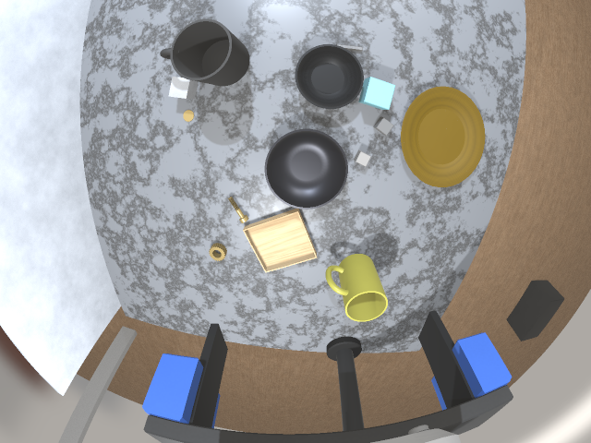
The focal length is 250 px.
1. What distance separates the mug at pixel (356, 283) from the camera, in cm? Answer in JSON.
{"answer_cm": 38.1}
2. In this image, is the bowl at pixel (306, 169) over 80 centimeters away from the camera? Answer in JSON.
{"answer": false}
3. Need the closer of the block at pixel (377, 93) and the cube at pixel (362, 158) to the camera. Answer in JSON.
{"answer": "block"}
4. Find the distance between the block at pixel (377, 93) and the cube at pixel (362, 158). Use cm. Answer in JSON.
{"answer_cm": 10.0}
